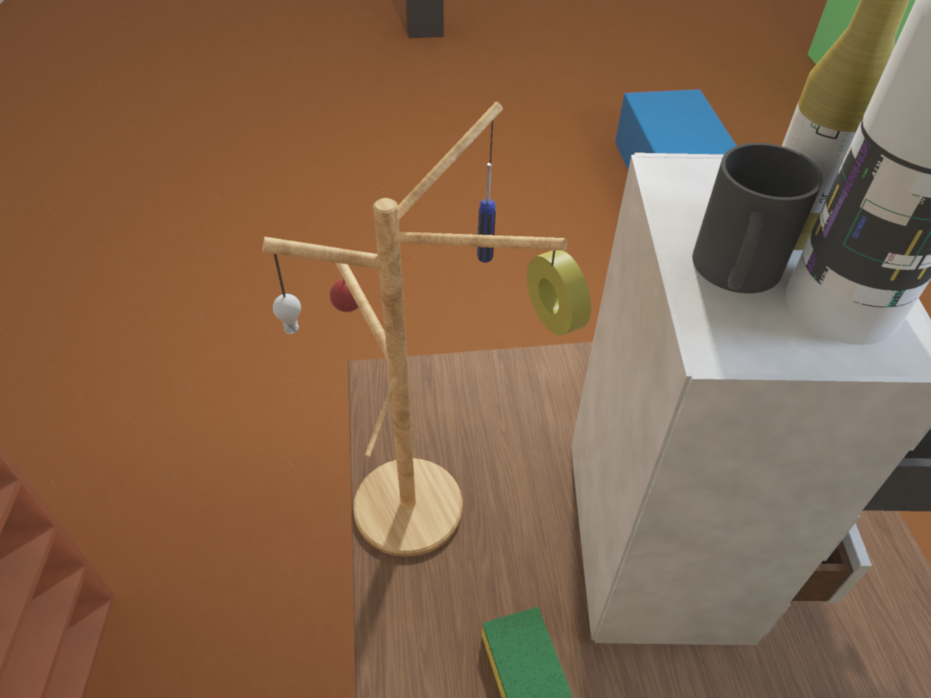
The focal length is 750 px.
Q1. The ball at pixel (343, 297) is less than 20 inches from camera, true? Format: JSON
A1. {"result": false}

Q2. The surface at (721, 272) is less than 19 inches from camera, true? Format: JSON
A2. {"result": false}

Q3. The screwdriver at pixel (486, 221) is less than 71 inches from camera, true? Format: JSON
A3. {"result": true}

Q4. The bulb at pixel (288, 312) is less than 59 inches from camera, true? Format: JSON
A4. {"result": true}

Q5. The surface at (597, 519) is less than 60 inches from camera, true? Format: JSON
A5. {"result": true}

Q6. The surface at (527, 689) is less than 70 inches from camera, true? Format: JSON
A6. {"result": true}

